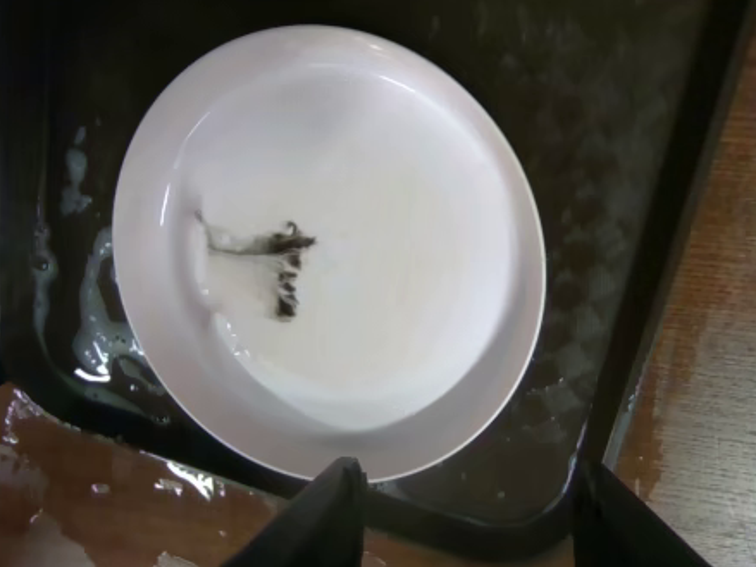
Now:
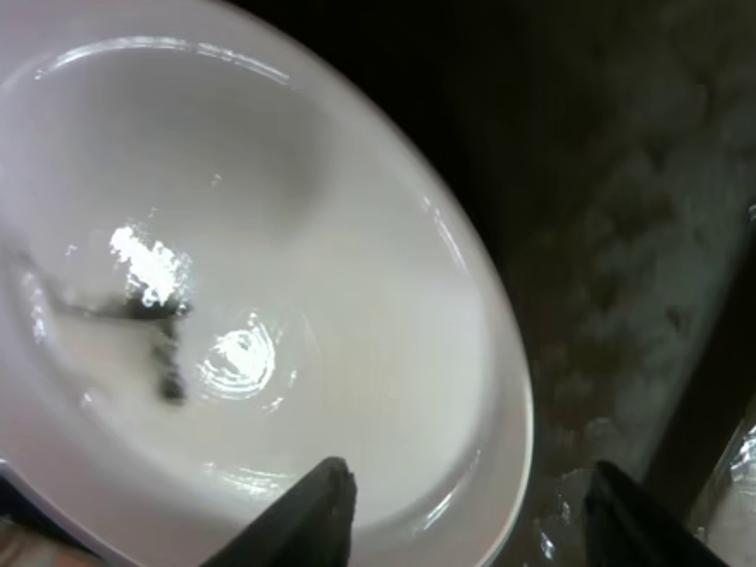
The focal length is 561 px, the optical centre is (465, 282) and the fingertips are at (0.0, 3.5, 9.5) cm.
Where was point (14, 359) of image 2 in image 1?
[171, 304]
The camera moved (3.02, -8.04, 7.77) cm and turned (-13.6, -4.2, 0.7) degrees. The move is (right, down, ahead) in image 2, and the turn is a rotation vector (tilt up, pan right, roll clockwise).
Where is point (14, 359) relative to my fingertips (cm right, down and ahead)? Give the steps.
Match in image 1: (171, 304)
Lens distortion: small
Without the rotation = (171, 304) rotated by (13.6, 4.2, -0.7) degrees = (216, 174)
Parallax in x = 216 - 14 = 202 px
Pixels from centre = 216 - 465 = -249 px
Depth = (focal length * move right - pixels from centre * move ahead) / parallax = (561 * 3.02 - (-249) * 7.77) / 202 = (1694.22 - (-1934.73)) / 202 = 3628.95 / 202 = 18.0 cm
Right of the camera ~ -14.7 cm
Down from the camera ~ 2.5 cm
From the fingertips = (right, down, depth) - fingertips = (-14.7, 2.5, 18.0) - (0.0, 3.5, 9.5) = (-14.7, -1.0, 8.5) cm
Would closing now pinch that exact spot? no
